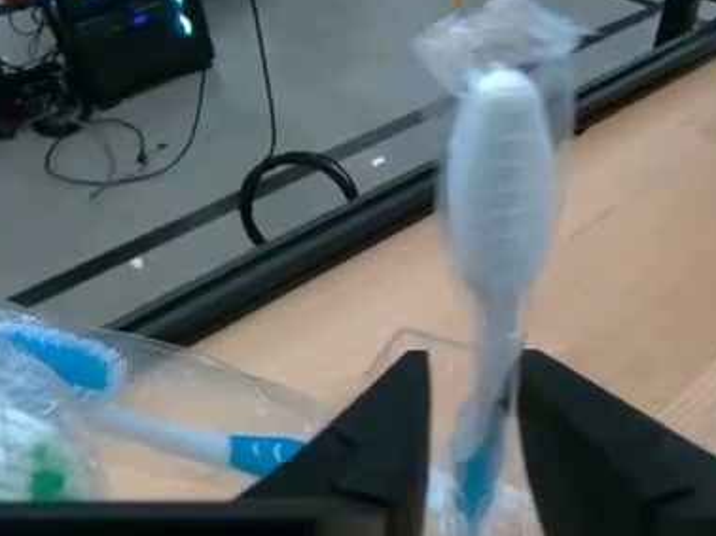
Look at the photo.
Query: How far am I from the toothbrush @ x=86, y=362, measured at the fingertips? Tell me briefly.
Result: The distance from the fingertips to the toothbrush @ x=86, y=362 is 0.06 meters.
